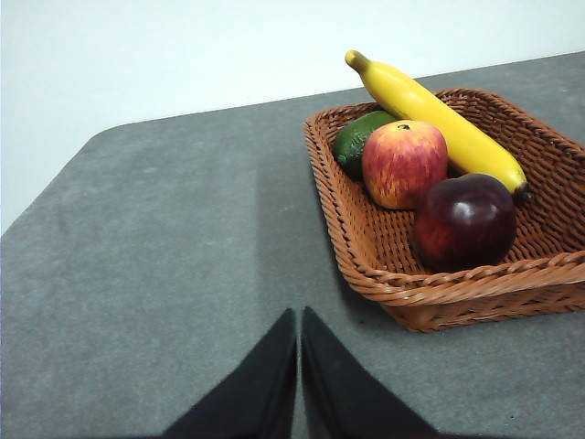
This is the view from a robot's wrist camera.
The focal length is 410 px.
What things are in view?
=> A basket holding a banana, a red and yellow apple, a dark purple-red fruit and a green fruit, on a grey table.
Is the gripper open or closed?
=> Can't tell; its jaws aren't clearly visible.
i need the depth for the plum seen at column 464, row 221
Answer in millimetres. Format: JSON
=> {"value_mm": 251}
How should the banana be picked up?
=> Grip it gently around the middle so that it doesn't get squashed.
